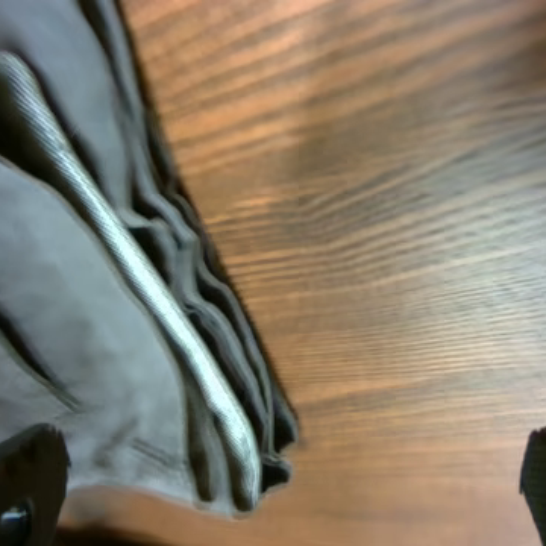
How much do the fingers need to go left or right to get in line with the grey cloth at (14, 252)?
5.0in left

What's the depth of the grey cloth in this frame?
Approx. 8.7in

